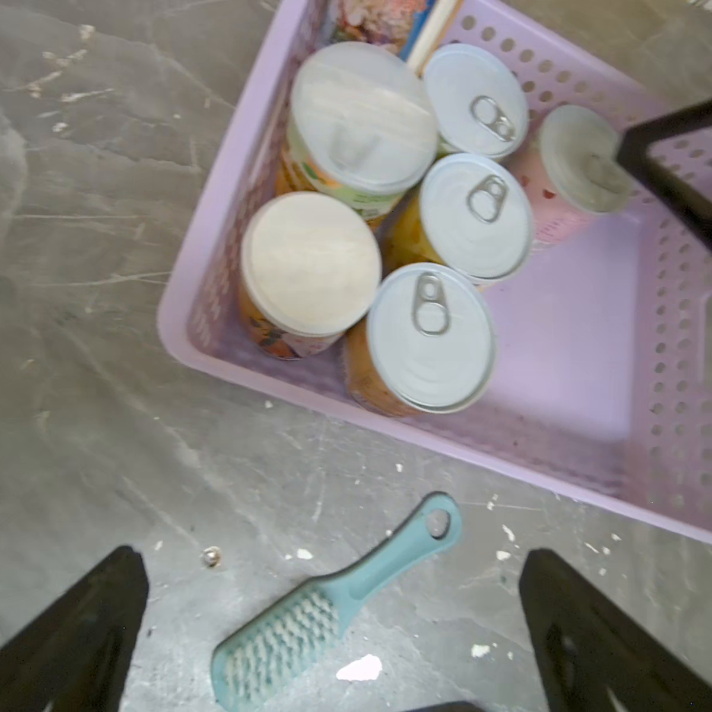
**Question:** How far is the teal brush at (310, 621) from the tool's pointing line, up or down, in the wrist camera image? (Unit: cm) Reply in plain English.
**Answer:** Should be 13.2 cm down.

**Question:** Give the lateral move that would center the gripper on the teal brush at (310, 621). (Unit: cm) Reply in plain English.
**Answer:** It's 0.9 cm left.

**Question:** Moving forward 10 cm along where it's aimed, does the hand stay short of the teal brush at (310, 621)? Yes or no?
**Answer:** no

